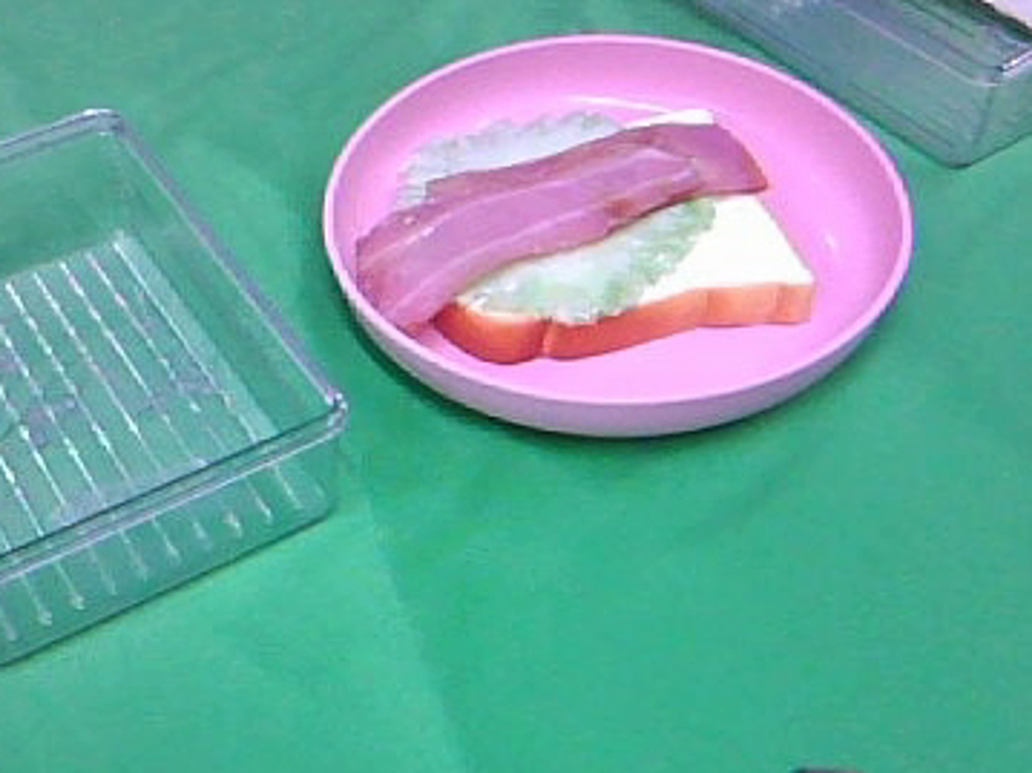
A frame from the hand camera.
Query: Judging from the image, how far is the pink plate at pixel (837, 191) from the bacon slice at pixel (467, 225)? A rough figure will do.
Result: approx. 14 centimetres
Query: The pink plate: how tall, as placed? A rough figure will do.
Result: approx. 3 centimetres
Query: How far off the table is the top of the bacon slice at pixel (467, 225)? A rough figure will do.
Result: approx. 3 centimetres
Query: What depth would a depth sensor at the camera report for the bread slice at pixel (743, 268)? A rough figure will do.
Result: approx. 50 centimetres
